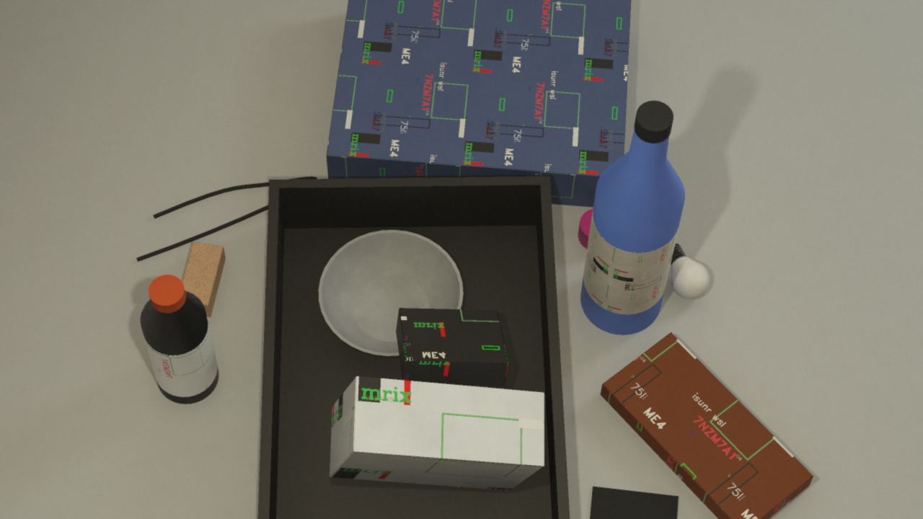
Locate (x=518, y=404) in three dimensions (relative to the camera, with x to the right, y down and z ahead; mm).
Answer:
(47, 120, 1524)

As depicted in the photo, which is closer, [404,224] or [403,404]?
[403,404]

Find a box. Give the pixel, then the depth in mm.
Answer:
(451, 347), 1591 mm

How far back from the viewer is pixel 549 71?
1.79 m

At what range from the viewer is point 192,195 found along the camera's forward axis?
1.78 metres

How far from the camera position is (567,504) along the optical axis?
1540 mm

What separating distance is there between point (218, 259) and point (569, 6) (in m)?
0.43

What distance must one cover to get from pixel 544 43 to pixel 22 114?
1.711ft

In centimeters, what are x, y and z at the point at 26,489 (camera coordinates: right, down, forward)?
(-38.4, 20.2, 162.1)

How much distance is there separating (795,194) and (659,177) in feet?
1.03

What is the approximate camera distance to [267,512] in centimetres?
153.3

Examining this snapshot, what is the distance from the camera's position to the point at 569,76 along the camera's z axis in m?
1.79

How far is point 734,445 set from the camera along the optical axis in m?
1.63

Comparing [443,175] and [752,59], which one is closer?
[443,175]

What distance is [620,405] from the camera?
1650 mm

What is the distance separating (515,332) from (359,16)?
0.36 meters

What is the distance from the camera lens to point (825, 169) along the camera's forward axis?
1.80 meters

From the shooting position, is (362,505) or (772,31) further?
(772,31)
